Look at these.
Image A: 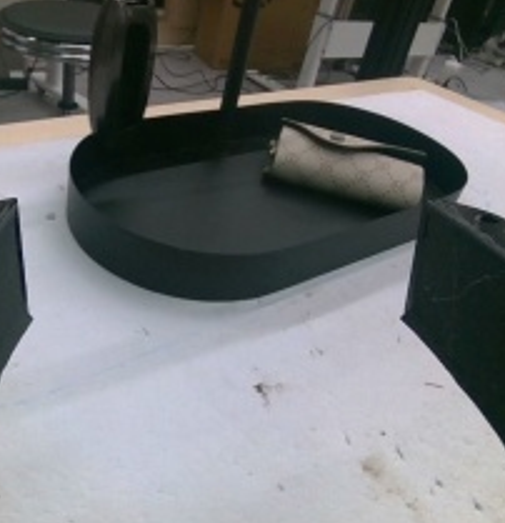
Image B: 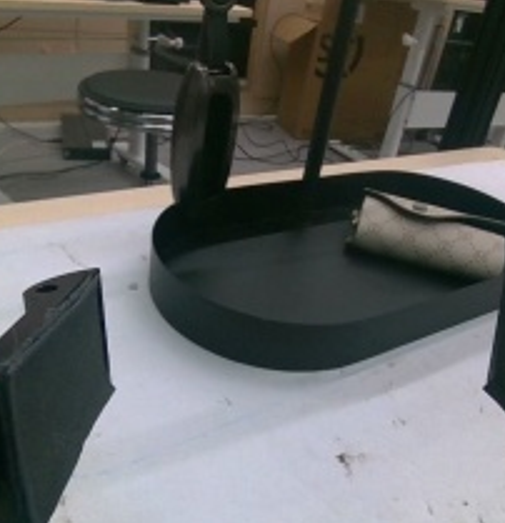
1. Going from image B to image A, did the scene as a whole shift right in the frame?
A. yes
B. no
B. no
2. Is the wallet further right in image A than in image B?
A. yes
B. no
B. no
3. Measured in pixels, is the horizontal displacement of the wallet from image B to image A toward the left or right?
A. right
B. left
B. left
